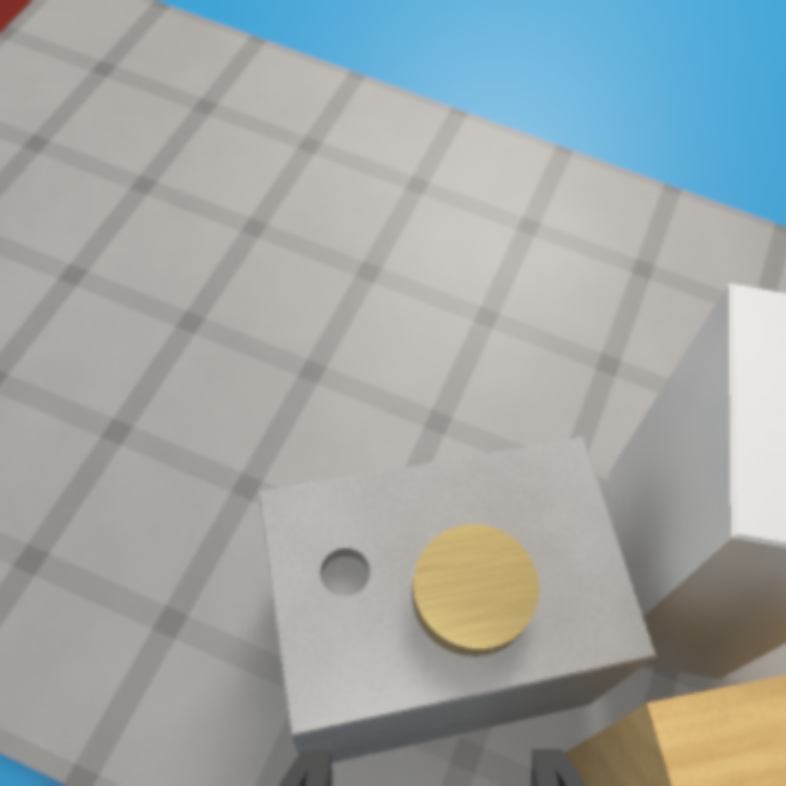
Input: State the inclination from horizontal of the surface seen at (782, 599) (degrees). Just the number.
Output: 90
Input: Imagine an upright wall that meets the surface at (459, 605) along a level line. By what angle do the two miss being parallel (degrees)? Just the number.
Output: 90
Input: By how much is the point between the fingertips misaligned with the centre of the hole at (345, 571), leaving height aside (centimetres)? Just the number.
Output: 4.9
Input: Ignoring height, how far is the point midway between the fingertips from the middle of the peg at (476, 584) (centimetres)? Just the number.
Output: 4.5
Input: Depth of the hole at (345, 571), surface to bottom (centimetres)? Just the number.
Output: 0.6
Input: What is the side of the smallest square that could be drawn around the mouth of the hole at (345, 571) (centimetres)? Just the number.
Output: 1.1
